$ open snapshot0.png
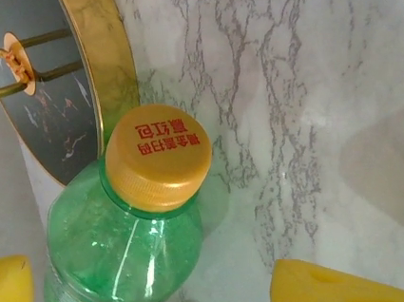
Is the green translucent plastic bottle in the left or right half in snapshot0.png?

left

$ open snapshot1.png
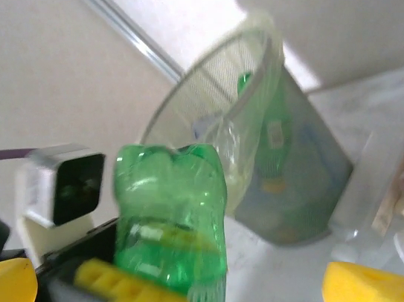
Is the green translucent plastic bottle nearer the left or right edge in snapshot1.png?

right

